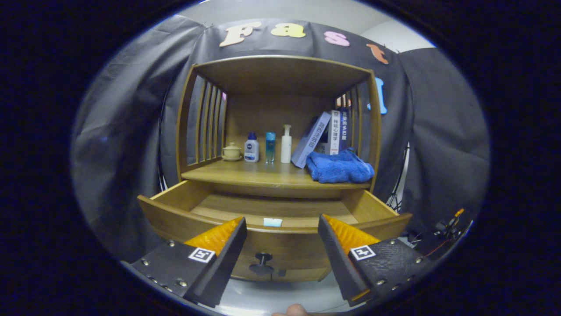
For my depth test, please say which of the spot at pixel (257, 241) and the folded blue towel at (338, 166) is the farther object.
It's the folded blue towel at (338, 166).
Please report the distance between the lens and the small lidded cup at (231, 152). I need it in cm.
The depth is 56.7cm.
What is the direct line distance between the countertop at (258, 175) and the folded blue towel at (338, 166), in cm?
About 21.5cm, straight-line.
